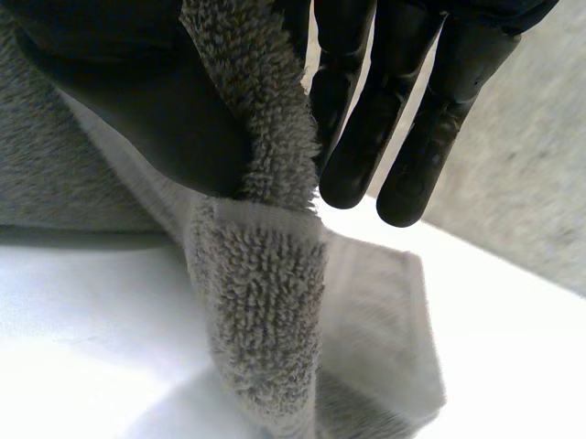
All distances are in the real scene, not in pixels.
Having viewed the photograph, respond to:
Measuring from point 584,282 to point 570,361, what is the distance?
272mm

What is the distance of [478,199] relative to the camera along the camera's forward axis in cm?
57.8

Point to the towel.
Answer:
(266,303)

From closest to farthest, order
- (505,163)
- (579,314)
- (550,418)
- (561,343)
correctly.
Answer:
1. (550,418)
2. (561,343)
3. (579,314)
4. (505,163)

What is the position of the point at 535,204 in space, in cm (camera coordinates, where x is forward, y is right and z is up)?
(53.3, 36.6, 1.8)

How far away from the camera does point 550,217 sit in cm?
52.4

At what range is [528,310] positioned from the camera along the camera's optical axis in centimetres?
38.8

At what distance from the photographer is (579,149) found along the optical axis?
497 millimetres

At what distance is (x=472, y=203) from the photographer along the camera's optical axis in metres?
0.58

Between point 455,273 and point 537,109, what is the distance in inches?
11.41

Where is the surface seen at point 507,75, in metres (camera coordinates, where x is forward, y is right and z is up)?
(0.534, 0.326, 0.211)

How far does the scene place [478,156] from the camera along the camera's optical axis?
0.57 meters

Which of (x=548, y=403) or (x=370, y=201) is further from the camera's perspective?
(x=370, y=201)

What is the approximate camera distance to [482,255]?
0.54 m

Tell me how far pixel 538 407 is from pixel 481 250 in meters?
0.38

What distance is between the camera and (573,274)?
1.695 ft

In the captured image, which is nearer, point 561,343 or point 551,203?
point 561,343

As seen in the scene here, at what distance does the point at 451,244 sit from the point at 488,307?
203 millimetres
